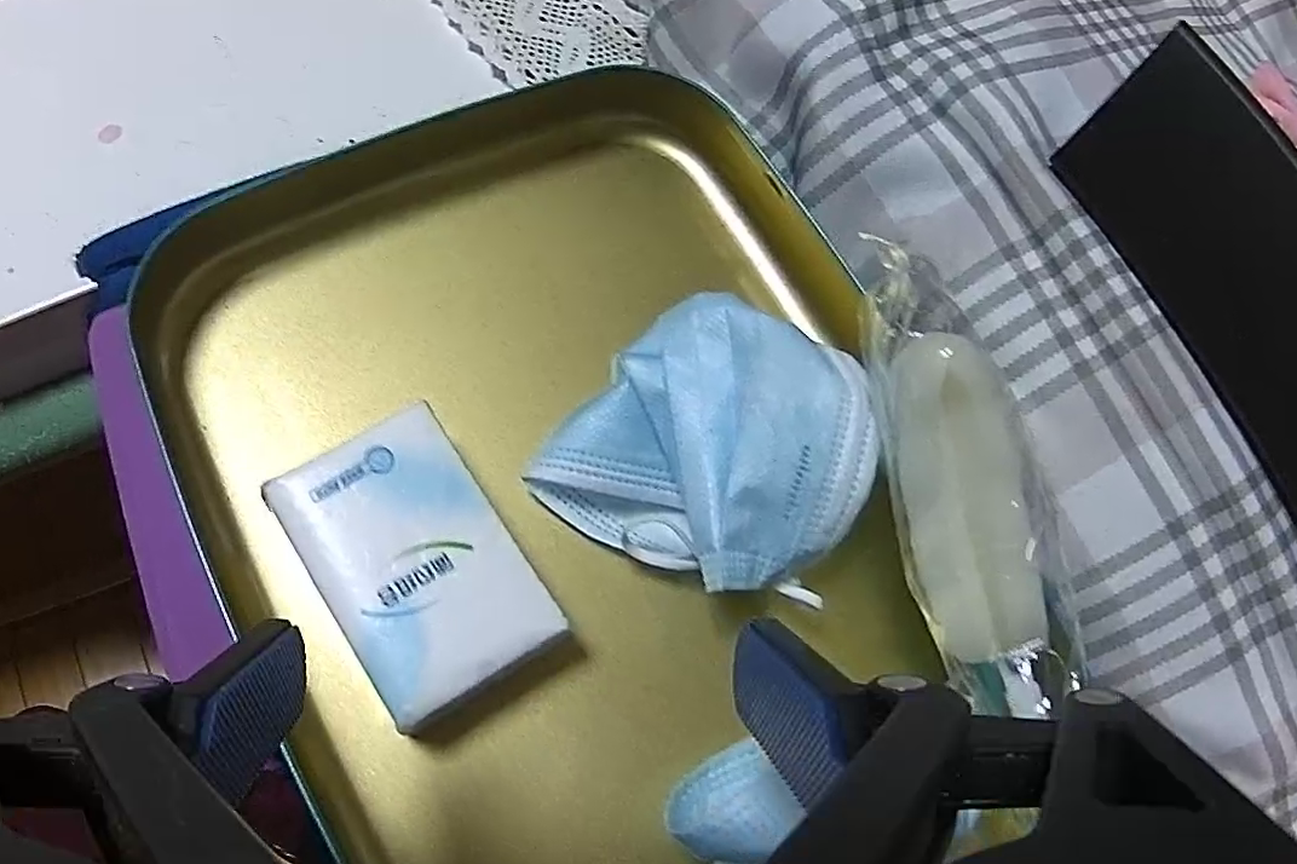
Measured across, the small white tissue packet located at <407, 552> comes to 47 mm.
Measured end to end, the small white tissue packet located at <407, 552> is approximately 69 mm.
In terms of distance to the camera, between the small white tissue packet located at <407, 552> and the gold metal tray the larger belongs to the gold metal tray.
